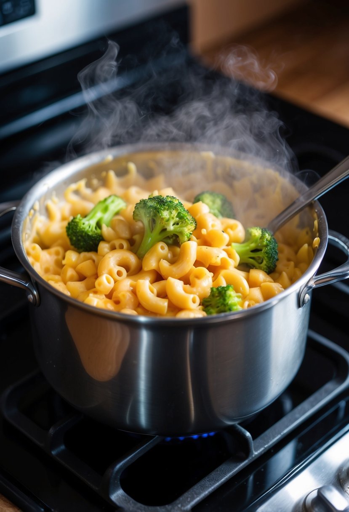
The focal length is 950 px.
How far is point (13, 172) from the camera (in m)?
0.861
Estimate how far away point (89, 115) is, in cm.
92.2
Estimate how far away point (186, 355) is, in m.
0.623
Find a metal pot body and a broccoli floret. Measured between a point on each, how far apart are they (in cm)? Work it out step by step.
Metal pot body: at (168, 365), depth ≈ 62.7 cm
Broccoli floret: at (163, 222), depth ≈ 69.4 cm
Offset in the image plane ≈ 9.7 cm
Depth offset = 69.4 - 62.7 = 6.7 cm
Distance = sqrt(offset in the image plane^2 + depth offset^2) = sqrt(9.7^2 + 6.7^2) = 11.8 cm
